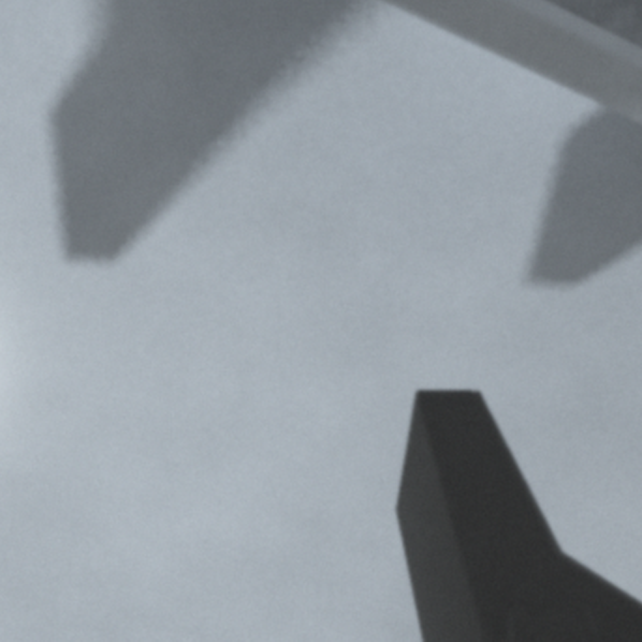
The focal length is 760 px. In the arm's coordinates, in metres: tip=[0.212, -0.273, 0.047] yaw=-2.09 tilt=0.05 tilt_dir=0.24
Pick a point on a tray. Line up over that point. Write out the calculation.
Tray: pixel (227, 287)
Where the gripper would land: (190, 335)
Gap right in the picture: about 0.006 m
Gap up in the picture: about 0.009 m
Picture right, in the arm's axes = (cos(yaw), sin(yaw)) = (cos(-2.09), sin(-2.09)) = (-0.496, -0.868)
Picture up, in the arm's axes = (-sin(yaw), cos(yaw)) = (0.868, -0.496)
Move = gap right * picture right + gap up * picture up = 0.006 * (-0.496, -0.868) + 0.009 * (0.868, -0.496) = (0.005, -0.010) m
Goal = tip + move = (0.212, -0.273) + (0.005, -0.010) = (0.217, -0.283) m
Length of the move = sqrt(0.005^2 + (-0.010)^2) = 0.011 m
Lined up before moving (within 0.02 m)? 0.011 < 0.02, so yes
